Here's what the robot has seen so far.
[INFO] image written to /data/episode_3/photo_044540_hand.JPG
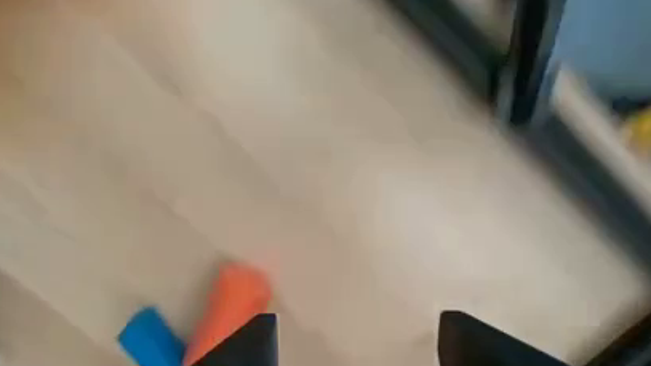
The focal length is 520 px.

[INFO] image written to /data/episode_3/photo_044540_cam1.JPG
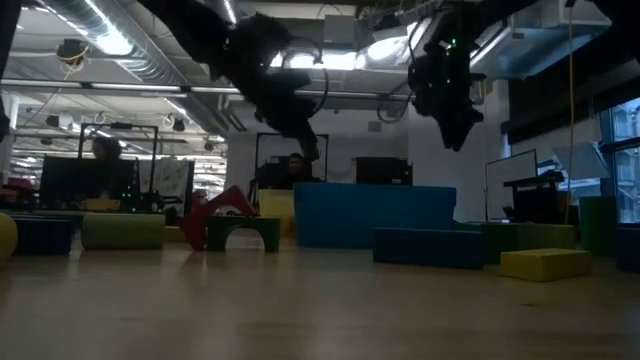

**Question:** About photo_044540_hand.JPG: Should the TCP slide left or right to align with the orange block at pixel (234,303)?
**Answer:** From what I can see, left.

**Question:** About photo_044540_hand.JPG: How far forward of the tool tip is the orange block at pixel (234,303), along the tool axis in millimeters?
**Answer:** Something like 143 mm.

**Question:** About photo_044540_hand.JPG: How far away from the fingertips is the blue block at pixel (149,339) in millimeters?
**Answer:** Around 194 mm, I'd say.

